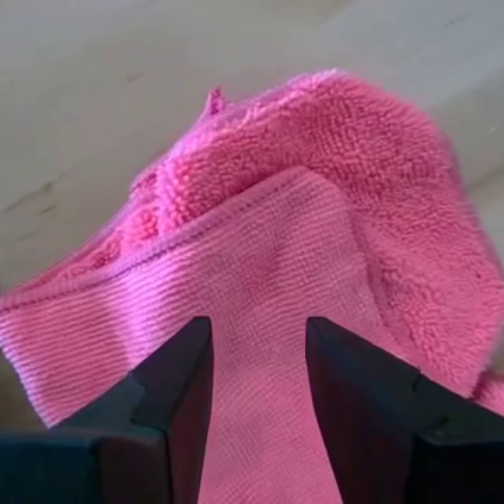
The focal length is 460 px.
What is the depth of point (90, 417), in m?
0.061
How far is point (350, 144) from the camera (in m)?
0.144
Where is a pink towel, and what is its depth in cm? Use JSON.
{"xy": [297, 217], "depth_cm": 14.1}
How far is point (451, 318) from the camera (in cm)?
15.6
